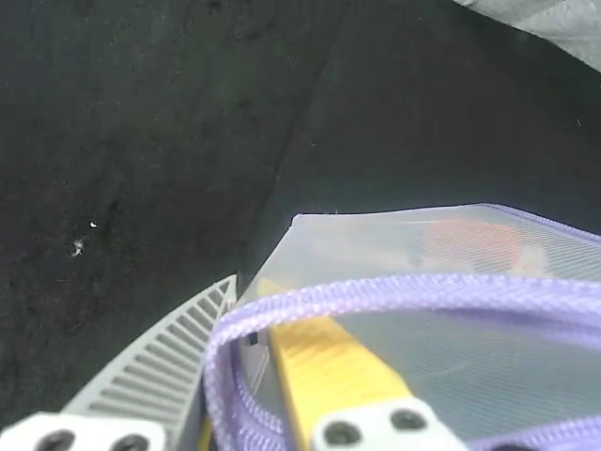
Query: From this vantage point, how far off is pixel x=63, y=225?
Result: 0.234 m
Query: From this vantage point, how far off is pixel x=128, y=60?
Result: 0.233 m
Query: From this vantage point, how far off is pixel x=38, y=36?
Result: 0.230 m
